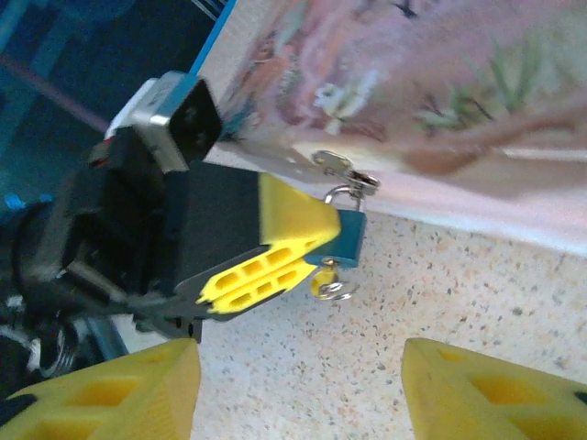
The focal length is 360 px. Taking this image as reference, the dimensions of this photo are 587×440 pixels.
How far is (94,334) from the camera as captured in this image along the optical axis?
1.446ft

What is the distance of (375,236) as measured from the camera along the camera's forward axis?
0.222 meters

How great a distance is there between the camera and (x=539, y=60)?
10.2cm

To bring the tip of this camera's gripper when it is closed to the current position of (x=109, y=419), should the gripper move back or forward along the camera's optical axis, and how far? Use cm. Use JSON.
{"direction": "back", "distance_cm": 3.5}

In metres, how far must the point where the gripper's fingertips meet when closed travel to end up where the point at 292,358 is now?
0.144

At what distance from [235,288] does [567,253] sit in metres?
0.141

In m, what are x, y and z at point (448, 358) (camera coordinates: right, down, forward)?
(0.034, 0.029, 0.078)

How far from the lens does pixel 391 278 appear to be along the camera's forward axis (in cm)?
20.3

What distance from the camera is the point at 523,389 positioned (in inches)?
2.67

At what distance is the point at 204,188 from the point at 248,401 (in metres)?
0.160

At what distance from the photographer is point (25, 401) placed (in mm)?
63

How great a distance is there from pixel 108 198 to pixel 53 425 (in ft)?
0.284

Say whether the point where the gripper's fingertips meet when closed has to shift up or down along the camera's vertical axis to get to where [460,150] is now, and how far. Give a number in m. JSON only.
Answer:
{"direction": "up", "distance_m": 0.057}

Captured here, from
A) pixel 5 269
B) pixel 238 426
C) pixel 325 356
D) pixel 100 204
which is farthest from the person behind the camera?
pixel 238 426

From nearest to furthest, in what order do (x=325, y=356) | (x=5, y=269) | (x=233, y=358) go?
(x=5, y=269), (x=325, y=356), (x=233, y=358)

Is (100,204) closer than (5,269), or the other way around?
(100,204)

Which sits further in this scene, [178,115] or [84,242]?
[178,115]

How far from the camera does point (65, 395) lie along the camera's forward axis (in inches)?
2.57

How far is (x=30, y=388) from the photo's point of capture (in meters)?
0.068

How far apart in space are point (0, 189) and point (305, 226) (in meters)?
0.606

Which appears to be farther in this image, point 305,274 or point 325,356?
point 325,356

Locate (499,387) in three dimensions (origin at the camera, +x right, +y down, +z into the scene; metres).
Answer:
(0.041, 0.033, 0.072)

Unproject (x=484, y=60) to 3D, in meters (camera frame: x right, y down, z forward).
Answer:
(0.062, -0.053, 0.115)

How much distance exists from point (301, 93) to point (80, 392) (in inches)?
6.14

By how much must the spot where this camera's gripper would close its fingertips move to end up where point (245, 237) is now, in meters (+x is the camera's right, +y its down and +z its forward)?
(-0.020, -0.029, 0.044)

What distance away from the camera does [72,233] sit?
12.2 centimetres

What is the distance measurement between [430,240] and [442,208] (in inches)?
1.39
